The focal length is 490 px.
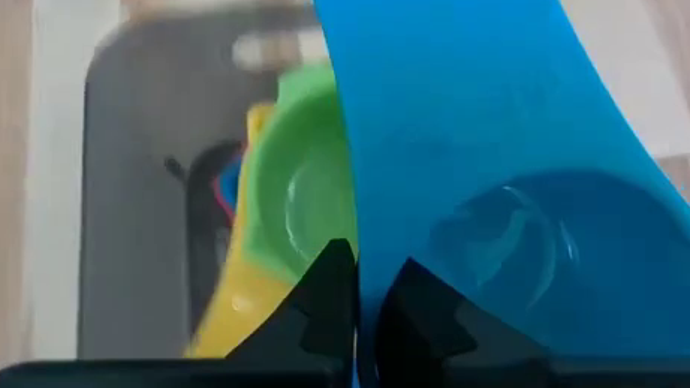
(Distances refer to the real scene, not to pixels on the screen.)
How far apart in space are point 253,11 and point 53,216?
0.135 metres

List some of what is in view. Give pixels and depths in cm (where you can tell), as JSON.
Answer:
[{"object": "bowl", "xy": [388, 240], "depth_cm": 8.9}, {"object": "green cup", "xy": [297, 195]}, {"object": "basket", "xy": [130, 188], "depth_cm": 20.8}, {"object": "handle", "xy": [431, 24]}, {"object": "yellow cup", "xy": [231, 310]}]

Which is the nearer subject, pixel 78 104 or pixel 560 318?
pixel 560 318

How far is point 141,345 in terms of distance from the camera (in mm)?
190

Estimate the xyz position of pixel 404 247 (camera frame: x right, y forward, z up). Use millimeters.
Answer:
(11, 90, -10)

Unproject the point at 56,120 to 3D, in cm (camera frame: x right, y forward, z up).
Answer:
(-13.4, 21.5, 3.4)

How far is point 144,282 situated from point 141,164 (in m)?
0.053

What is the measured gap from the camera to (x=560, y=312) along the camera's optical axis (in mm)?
117

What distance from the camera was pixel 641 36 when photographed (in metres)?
0.246

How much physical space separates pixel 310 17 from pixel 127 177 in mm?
117

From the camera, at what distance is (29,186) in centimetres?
20.6

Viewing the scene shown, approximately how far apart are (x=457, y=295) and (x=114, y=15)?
23.1cm

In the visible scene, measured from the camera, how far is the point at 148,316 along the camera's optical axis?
0.194m

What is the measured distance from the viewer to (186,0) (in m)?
0.238

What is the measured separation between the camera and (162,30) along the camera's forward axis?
0.763 ft

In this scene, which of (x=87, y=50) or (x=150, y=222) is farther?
(x=87, y=50)

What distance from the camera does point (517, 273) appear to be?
0.116 metres

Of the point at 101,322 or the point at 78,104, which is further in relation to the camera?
the point at 78,104
